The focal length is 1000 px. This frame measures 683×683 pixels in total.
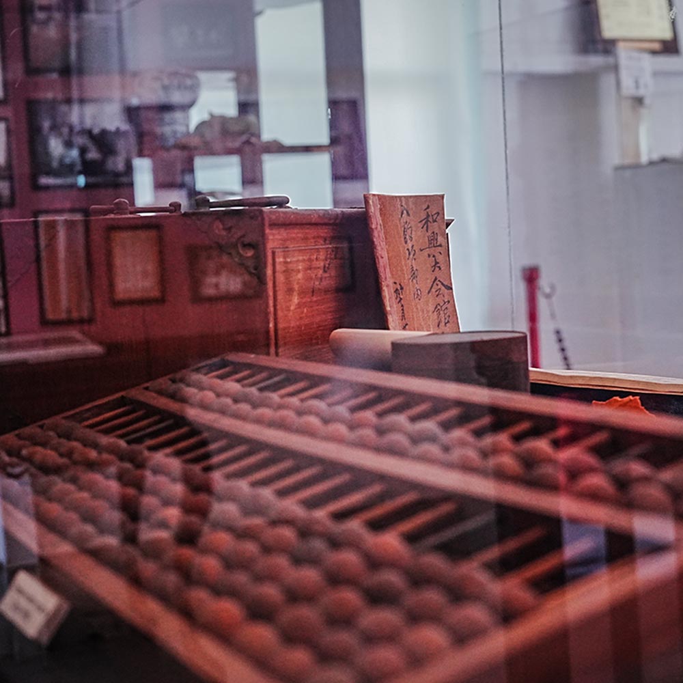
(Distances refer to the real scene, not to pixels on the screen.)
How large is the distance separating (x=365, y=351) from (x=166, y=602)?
2.03 feet

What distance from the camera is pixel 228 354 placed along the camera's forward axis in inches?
51.1

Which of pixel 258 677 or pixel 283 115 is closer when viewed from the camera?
pixel 258 677

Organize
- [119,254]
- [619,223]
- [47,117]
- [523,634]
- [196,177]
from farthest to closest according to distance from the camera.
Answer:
[619,223] > [196,177] > [47,117] > [119,254] > [523,634]

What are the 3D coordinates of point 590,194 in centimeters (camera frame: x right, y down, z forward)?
(91, -54, 368)

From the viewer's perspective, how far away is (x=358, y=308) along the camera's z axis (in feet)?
5.08

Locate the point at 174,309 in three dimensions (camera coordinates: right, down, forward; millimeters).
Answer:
(-210, -40, 1261)

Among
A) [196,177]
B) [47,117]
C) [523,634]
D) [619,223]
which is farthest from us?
[619,223]

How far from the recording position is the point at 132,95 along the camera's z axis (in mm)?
2016

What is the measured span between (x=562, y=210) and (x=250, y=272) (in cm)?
304

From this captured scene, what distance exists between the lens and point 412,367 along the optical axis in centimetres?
112

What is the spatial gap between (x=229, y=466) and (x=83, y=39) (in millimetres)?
1221

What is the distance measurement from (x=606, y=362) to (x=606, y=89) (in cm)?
150

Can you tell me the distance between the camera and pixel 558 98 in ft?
11.8

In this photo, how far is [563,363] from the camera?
113 inches

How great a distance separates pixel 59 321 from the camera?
1.25 meters

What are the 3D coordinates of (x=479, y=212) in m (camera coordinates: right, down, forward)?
(0.25, -0.23, 1.83)

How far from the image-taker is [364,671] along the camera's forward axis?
60cm

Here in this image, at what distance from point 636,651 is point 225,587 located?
29 centimetres

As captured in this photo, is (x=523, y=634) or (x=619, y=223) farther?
(x=619, y=223)

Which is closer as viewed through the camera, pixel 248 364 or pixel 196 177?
pixel 248 364

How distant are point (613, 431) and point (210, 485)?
35cm

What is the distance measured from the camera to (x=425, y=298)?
1.63m
